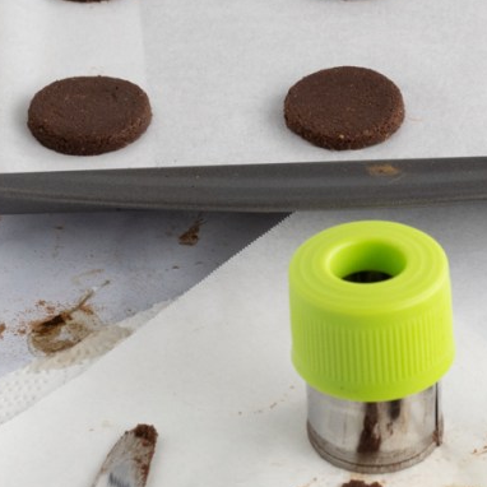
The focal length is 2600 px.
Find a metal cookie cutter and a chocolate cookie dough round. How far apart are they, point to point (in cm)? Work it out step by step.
Metal cookie cutter: at (371, 343), depth ≈ 69.0 cm
Chocolate cookie dough round: at (89, 114), depth ≈ 81.6 cm
Gap in the image plane ≈ 11.1 cm
Depth gap = 81.6 - 69.0 = 12.6 cm
Straight-line distance = √(gap in the image plane² + depth gap²) = √(11.1² + 12.6²) = 16.8 cm
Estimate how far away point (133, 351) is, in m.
0.747
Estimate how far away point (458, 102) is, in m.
0.838
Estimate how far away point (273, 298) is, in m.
0.767
